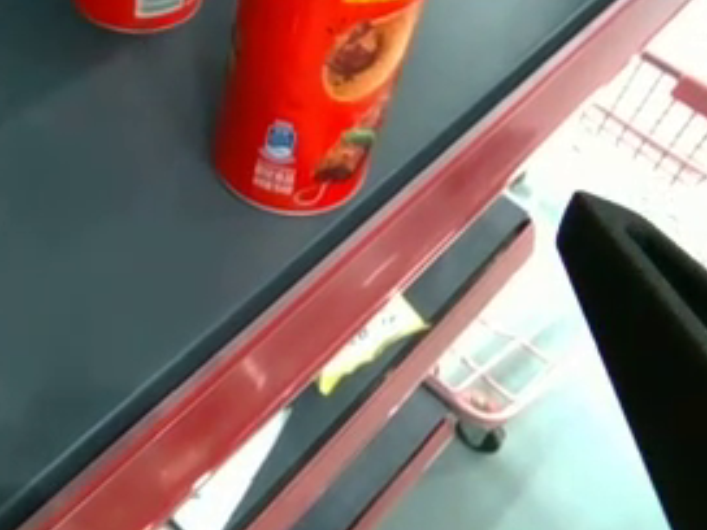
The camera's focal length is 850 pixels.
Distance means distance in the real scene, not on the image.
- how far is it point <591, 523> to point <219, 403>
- around 123.4 centimeters
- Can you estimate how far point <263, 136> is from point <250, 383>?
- around 9.5 centimeters
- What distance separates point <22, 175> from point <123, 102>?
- around 6.2 centimeters
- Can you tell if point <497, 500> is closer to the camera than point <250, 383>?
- no
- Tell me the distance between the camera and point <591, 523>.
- around 142.4 centimeters
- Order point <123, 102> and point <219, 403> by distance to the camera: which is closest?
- point <219, 403>
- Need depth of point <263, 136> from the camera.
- around 33.0 centimeters
